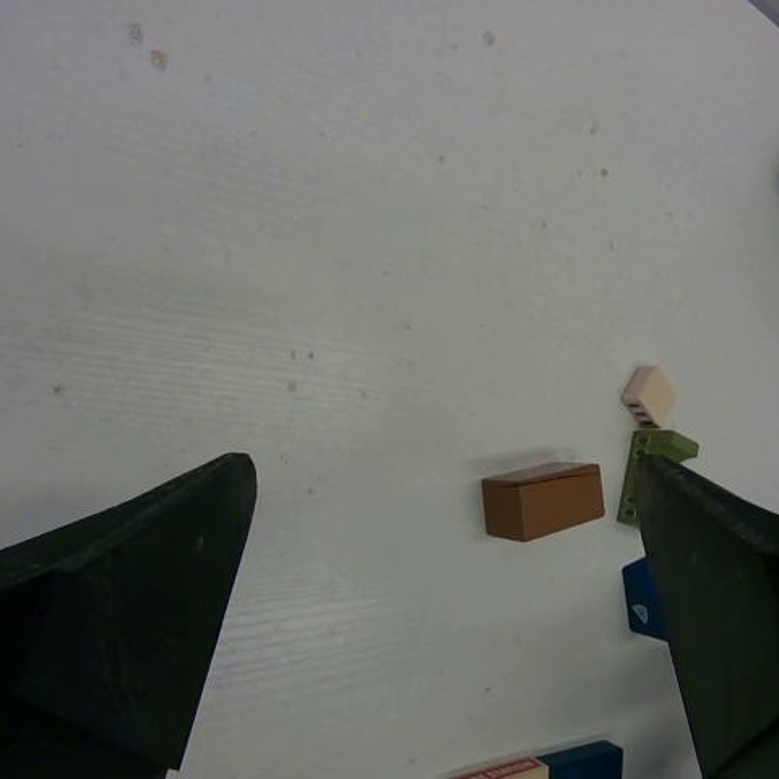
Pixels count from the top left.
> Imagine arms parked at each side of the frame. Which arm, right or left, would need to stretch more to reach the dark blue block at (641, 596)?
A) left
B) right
A
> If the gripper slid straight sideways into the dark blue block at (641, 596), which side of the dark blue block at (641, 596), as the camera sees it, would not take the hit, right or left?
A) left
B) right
B
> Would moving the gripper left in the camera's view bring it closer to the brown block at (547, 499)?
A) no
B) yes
A
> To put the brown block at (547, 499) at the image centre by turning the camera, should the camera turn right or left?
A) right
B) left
A
